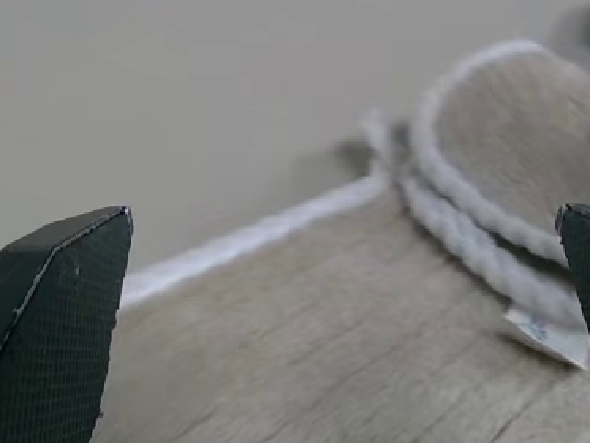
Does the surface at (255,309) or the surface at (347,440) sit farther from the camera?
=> Looks like the surface at (255,309).
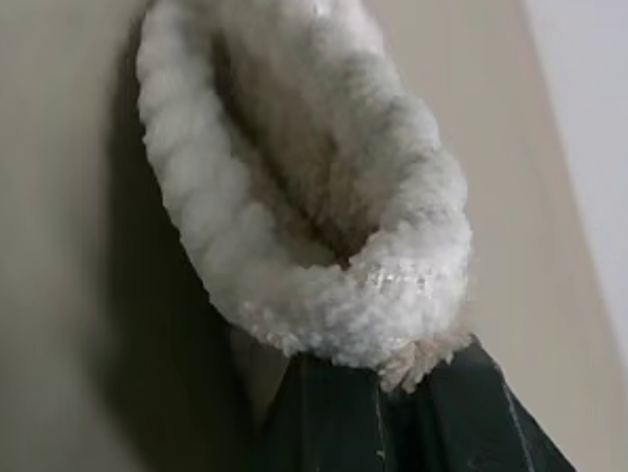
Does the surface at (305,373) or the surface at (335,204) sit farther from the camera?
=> Looks like the surface at (335,204).
